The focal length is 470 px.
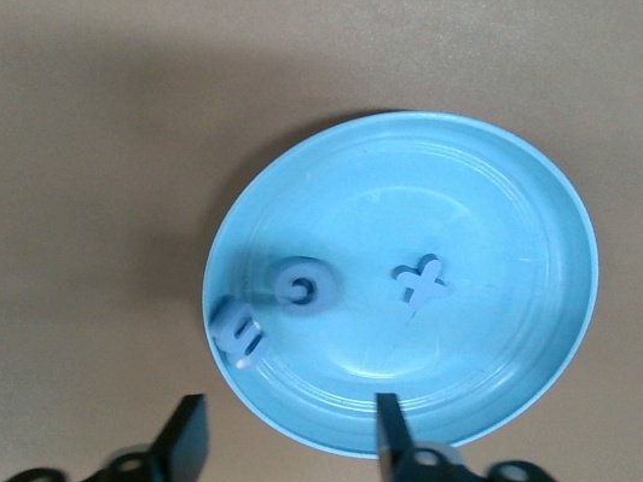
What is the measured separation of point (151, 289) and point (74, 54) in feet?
0.39

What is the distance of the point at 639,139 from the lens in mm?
230

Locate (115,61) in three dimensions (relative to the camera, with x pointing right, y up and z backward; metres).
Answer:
(-0.091, 0.080, -0.207)

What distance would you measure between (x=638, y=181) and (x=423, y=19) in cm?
13.9

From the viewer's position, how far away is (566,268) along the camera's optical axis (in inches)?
9.36

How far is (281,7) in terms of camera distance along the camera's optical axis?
0.20 m

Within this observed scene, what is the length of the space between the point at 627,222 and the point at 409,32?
0.506 ft

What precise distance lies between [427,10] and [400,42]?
0.056 ft

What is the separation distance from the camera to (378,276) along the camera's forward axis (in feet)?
0.81

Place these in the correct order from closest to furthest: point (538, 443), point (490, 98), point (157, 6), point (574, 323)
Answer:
point (157, 6)
point (490, 98)
point (574, 323)
point (538, 443)

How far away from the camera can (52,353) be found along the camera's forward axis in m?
0.26

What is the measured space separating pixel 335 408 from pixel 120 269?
143mm

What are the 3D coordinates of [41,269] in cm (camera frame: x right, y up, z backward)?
(-14.6, -1.5, -24.2)

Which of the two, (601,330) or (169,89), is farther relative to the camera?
(601,330)

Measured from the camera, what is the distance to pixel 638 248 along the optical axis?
0.828ft

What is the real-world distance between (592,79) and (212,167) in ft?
0.60

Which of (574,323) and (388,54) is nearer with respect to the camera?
(388,54)

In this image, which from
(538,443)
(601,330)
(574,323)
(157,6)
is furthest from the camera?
(538,443)

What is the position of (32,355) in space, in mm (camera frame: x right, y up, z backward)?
(-164, -65, -262)

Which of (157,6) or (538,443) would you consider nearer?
(157,6)

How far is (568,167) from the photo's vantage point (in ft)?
0.77

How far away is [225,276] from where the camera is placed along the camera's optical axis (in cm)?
23.1

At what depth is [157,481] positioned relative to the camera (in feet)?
0.36
